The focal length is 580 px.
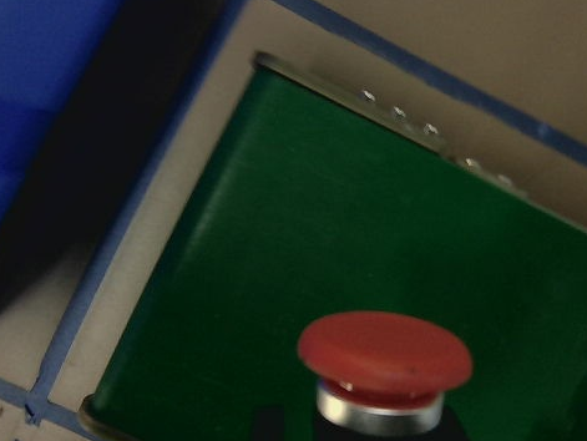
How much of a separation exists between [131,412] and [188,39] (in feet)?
0.576

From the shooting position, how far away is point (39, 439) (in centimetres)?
30.1

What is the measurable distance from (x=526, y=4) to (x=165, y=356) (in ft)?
0.786

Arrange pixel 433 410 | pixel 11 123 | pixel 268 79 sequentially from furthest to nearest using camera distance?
pixel 11 123 > pixel 268 79 > pixel 433 410

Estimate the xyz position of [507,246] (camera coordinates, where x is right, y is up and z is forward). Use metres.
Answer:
(0.084, -0.010, 0.225)

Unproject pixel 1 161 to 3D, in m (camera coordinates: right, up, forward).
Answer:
(-0.125, 0.025, 0.253)

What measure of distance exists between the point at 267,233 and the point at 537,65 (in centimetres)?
17.1

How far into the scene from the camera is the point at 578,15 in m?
0.289

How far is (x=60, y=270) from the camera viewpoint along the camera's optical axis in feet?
0.966

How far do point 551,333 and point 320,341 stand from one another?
12.7cm

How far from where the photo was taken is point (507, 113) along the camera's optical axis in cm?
29.2

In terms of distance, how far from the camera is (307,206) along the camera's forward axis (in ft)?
0.730

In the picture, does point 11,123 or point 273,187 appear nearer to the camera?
point 273,187

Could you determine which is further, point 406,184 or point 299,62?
point 299,62

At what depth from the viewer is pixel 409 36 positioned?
288 mm

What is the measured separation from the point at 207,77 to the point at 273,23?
42 millimetres

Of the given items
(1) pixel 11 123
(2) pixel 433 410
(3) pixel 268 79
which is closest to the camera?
(2) pixel 433 410

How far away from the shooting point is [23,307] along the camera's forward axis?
29.6 centimetres

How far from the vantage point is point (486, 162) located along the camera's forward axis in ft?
0.962

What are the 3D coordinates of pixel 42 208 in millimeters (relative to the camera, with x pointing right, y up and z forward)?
(-125, 6, 292)

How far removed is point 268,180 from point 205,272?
0.142 feet

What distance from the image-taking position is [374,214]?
223 mm

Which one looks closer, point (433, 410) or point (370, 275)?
point (433, 410)
